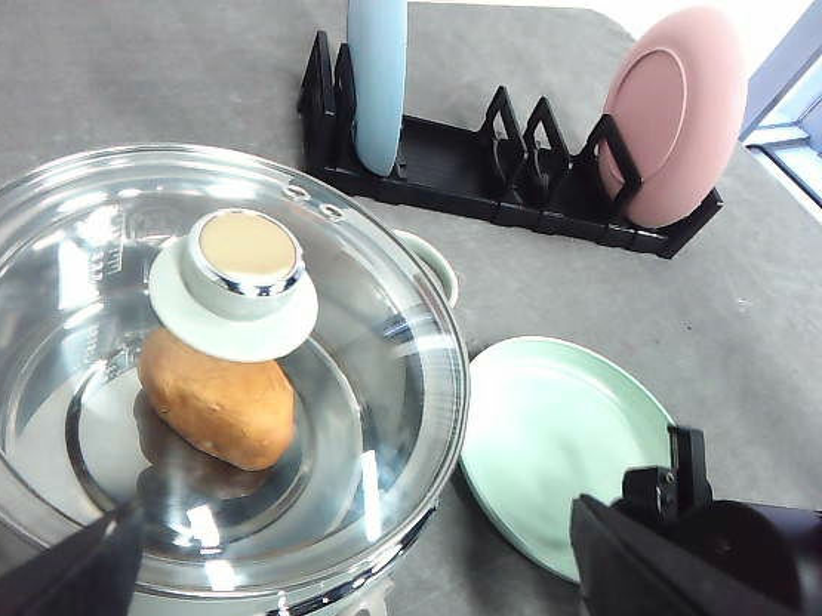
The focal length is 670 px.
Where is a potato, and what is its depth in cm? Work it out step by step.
Position in the image: (231, 407)
Edges: (139, 380), (294, 426)
Apparent span = √((294 − 139)² + (426 − 380)²) = 162 px
Physical span ≈ 8.5 cm
Depth = focal length × physical span ÷ apparent span = 670 × 8.5 ÷ 162 = 35.2 cm
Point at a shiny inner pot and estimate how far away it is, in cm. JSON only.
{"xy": [33, 369], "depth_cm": 35.3}
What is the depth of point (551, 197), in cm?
65.9
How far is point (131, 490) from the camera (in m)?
0.362
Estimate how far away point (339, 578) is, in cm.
27.2
